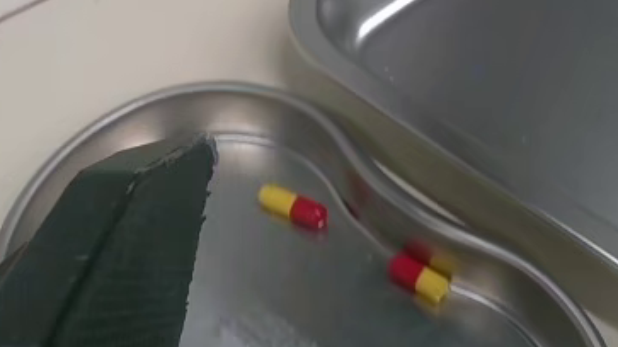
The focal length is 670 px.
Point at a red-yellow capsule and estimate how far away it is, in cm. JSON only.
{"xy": [278, 201], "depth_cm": 21.1}
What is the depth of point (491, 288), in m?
0.190
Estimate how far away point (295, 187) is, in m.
0.217
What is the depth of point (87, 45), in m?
0.259
